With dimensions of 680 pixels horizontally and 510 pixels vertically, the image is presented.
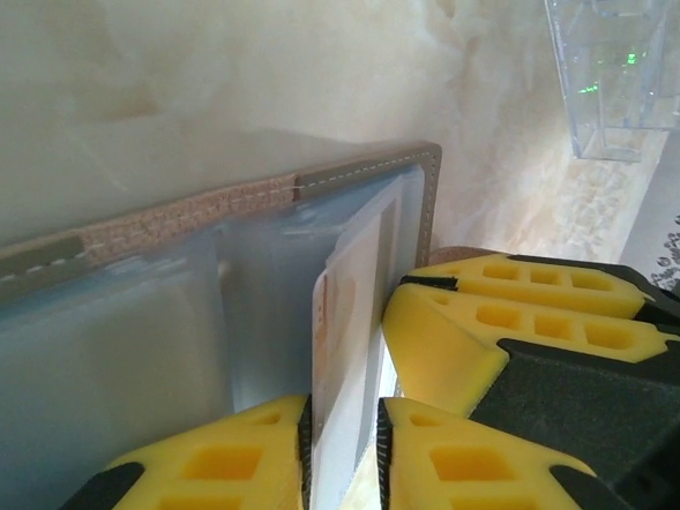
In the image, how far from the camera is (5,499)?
2.54 inches

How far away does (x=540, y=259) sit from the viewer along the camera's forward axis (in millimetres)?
139

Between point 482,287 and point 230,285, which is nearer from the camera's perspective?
point 230,285

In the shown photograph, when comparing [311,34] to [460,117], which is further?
[460,117]

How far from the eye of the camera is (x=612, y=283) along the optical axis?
0.12 meters

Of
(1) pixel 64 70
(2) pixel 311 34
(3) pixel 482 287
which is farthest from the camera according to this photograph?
(3) pixel 482 287

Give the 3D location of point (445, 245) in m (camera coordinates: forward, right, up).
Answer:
(0.165, 0.038, 0.004)

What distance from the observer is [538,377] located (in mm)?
91

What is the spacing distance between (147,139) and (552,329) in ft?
0.31

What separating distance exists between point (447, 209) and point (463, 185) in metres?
0.01

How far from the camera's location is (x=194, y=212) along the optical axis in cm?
8.0

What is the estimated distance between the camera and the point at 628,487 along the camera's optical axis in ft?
0.31

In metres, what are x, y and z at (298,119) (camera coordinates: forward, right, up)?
(0.092, -0.008, 0.027)

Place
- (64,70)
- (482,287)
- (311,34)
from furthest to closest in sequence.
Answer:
(482,287) > (311,34) > (64,70)

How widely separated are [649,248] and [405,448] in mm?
658

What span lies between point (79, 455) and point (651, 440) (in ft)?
0.33

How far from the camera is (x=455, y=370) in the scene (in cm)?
10.2

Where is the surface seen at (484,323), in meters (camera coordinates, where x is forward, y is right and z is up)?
(0.112, 0.036, -0.017)

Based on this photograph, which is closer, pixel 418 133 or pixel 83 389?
pixel 83 389

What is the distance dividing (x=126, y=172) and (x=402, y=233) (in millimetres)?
77

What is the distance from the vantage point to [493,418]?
9.8cm

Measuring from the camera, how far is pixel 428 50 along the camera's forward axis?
0.12 meters
